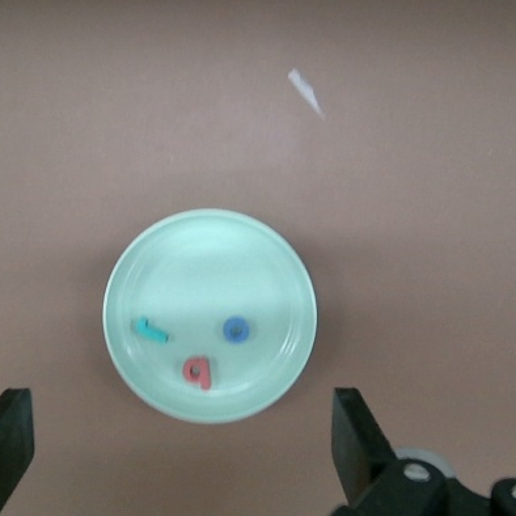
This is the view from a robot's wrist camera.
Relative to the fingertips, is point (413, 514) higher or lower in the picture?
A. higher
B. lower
B
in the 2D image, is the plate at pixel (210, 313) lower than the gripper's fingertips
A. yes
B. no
B
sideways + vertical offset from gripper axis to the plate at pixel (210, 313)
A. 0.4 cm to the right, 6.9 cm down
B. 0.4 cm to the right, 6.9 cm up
A
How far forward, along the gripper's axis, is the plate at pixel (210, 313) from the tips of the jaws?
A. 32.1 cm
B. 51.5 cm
A
